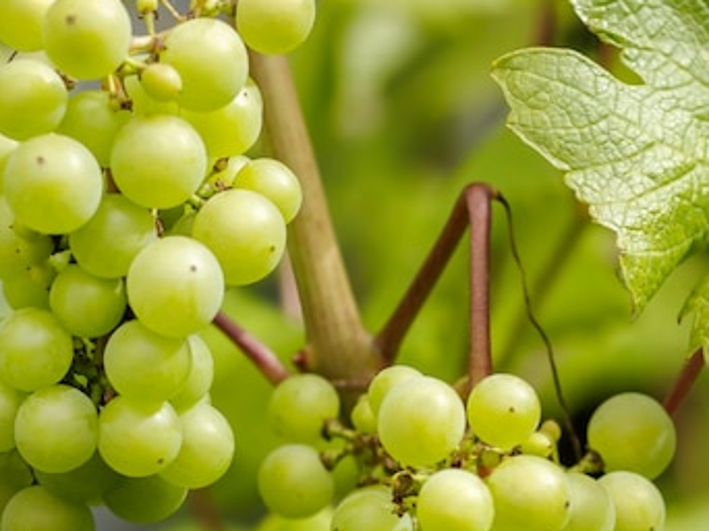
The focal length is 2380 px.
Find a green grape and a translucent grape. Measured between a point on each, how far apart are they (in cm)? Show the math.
Green grape: at (52, 183), depth ~ 36.6 cm
Translucent grape: at (175, 285), depth ~ 37.0 cm
Offset across the image ~ 2.4 cm
Depth offset = 37.0 - 36.6 = 0.4 cm
Total distance = sqrt(offset across the image**2 + depth offset**2) = sqrt(2.4**2 + 0.4**2) = 2.4 cm
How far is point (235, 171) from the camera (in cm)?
39.6
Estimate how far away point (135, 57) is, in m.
0.38
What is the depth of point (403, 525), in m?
0.41
